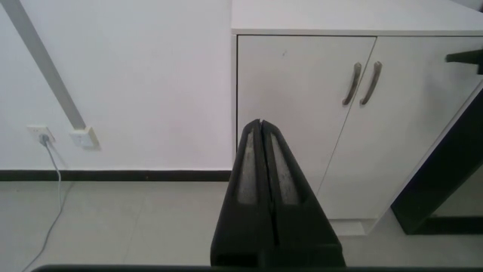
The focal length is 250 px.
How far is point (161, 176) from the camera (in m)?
1.244
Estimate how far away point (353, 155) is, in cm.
72.9
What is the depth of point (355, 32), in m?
0.485
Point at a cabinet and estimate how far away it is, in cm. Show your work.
Location: (303, 106)
Edges: (236, 117), (456, 117)
Size in pixels = 456 − 236 = 220 px
Physical size ≈ 57.1 cm
Distance from the camera = focal length × physical size ÷ size in pixels = 250 × 57.1 ÷ 220 = 64.9 cm
